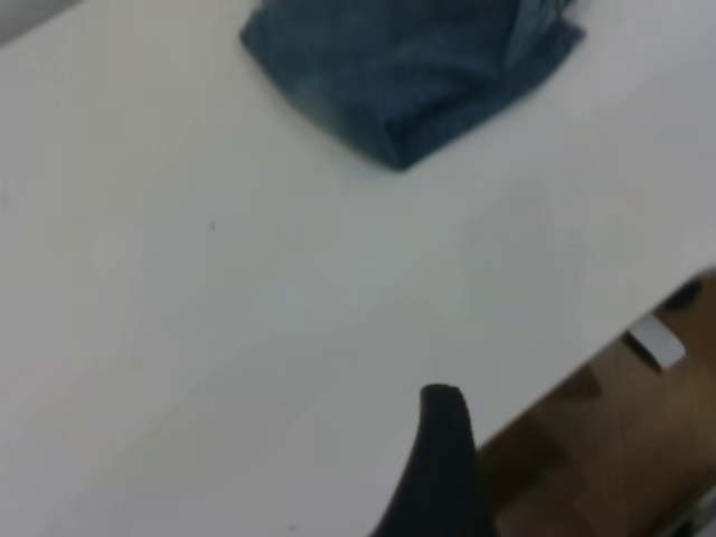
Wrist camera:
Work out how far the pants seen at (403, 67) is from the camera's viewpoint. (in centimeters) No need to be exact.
roughly 59 centimeters
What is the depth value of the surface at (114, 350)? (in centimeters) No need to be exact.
roughly 50 centimeters
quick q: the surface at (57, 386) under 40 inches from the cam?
yep
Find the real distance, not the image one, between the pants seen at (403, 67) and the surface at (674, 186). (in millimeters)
roughly 241 millimeters
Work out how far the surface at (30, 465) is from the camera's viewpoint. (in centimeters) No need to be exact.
roughly 46 centimeters
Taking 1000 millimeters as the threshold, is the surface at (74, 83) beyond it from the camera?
nope
